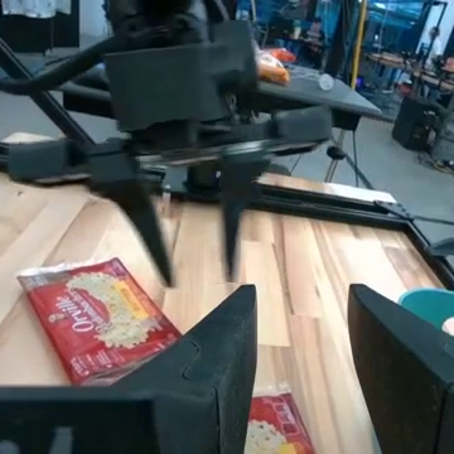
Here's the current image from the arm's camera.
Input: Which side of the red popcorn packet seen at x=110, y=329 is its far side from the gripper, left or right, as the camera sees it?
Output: left
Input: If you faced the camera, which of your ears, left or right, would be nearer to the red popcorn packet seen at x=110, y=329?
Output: right
